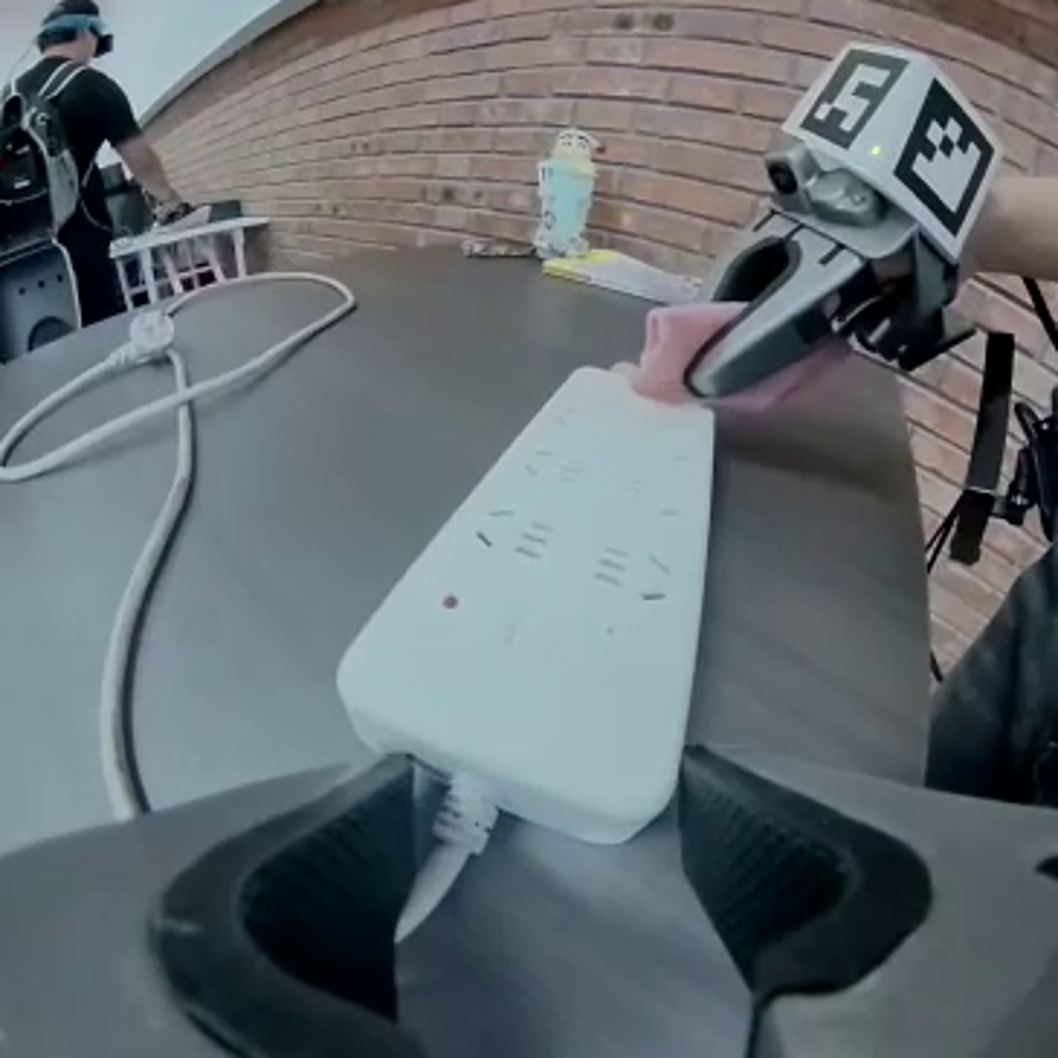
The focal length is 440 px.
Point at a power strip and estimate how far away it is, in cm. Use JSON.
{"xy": [560, 543], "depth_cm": 13.9}
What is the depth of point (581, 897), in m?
0.091
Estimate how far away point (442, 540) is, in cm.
13.3
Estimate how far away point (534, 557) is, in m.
0.133
